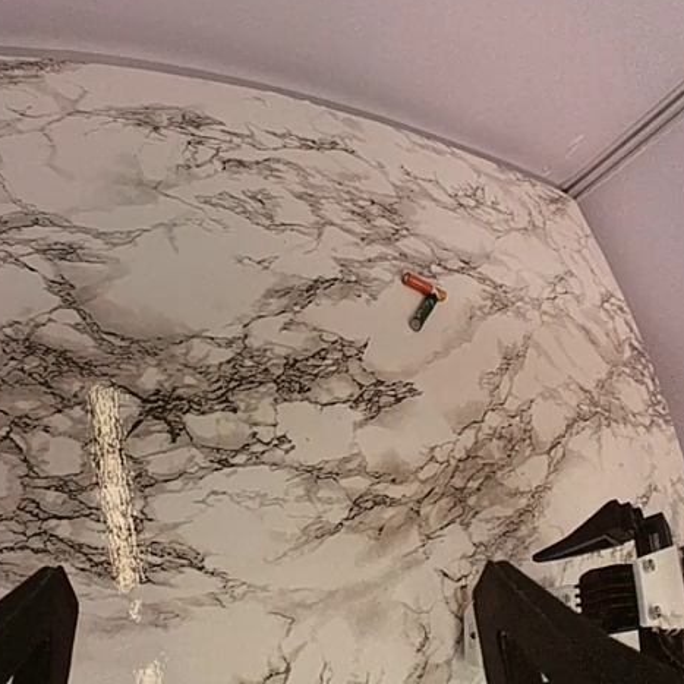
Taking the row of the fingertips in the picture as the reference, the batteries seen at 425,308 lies above it.
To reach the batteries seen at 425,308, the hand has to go right.
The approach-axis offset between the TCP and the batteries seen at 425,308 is 311 millimetres.
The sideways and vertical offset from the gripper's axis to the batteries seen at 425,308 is 126 millimetres to the right and 48 millimetres down.
